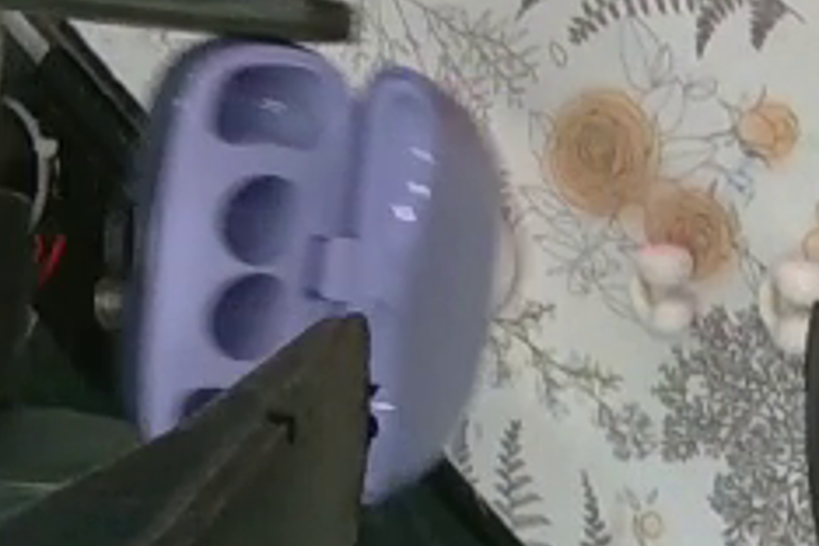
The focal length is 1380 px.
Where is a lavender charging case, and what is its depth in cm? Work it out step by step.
Position in the image: (306, 201)
Edges: (137, 245), (487, 297)
Size in the image = √((487 − 137)² + (297 − 245)²) = 354 px
True size ≈ 5.0 cm
Distance = focal length × true size ÷ size in the image = 1380 × 5.0 ÷ 354 = 19.5 cm
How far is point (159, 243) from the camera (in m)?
0.191
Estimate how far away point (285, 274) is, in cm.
19.4
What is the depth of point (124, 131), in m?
0.539
